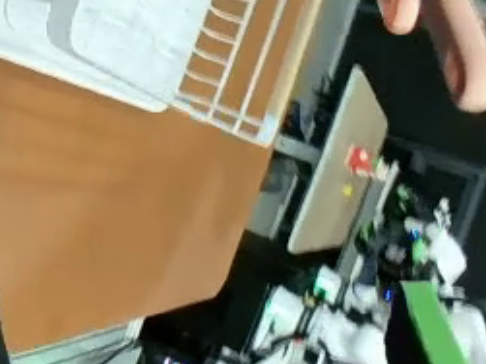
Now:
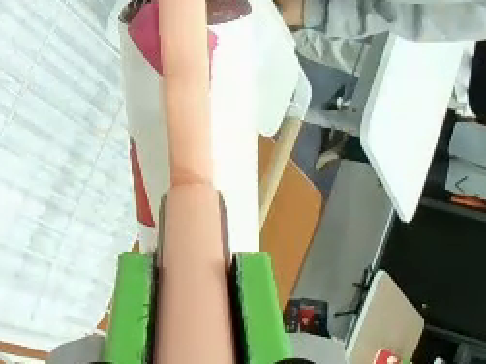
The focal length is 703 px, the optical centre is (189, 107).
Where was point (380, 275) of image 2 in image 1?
[357, 74]
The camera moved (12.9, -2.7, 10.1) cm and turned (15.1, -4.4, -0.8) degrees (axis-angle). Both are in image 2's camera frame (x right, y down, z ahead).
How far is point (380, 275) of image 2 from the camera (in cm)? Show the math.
In image 1: (357, 74)
Lens distortion: too large to triangulate
Depth by eye ~ 194.9 cm
